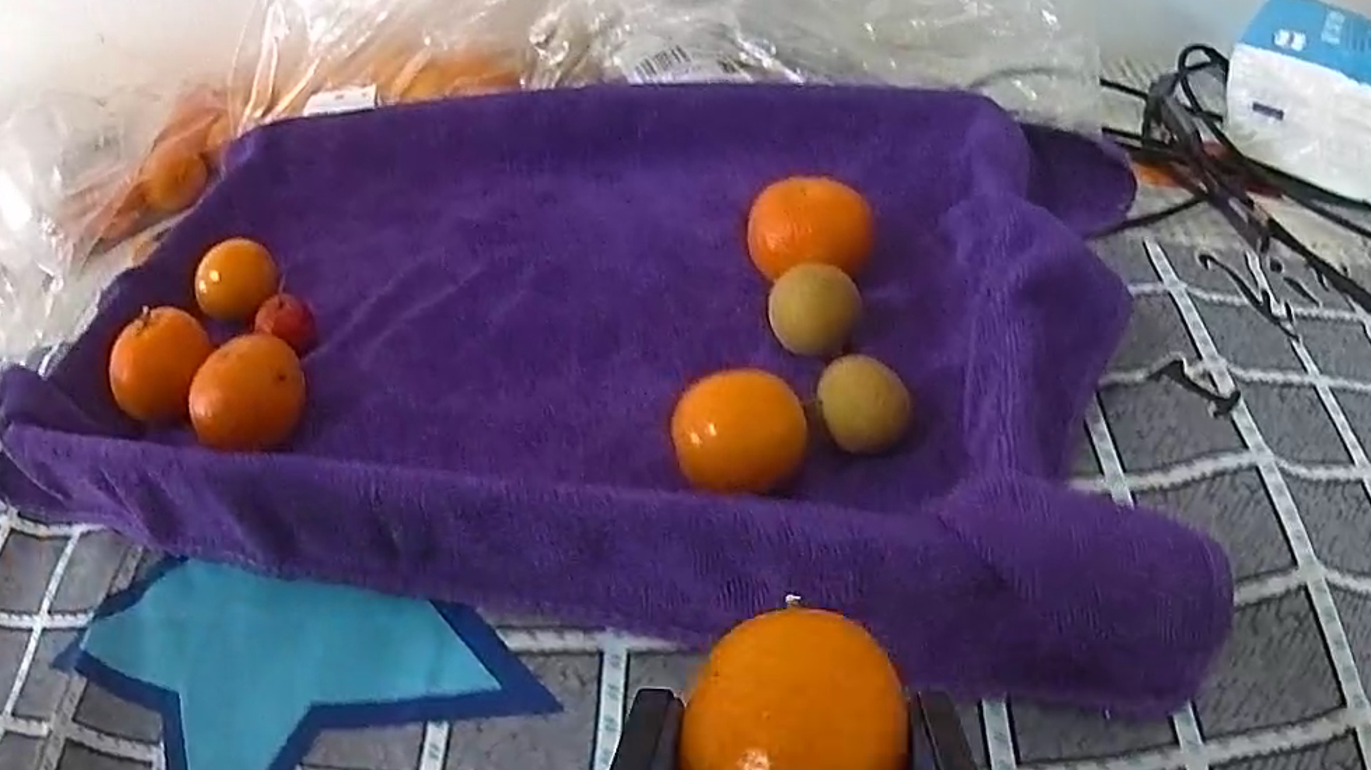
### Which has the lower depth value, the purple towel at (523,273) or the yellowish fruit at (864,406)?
yellowish fruit

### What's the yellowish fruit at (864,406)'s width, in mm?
26

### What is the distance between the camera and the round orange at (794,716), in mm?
105

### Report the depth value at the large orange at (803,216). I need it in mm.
254

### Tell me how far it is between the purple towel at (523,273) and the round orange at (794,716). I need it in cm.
23.1

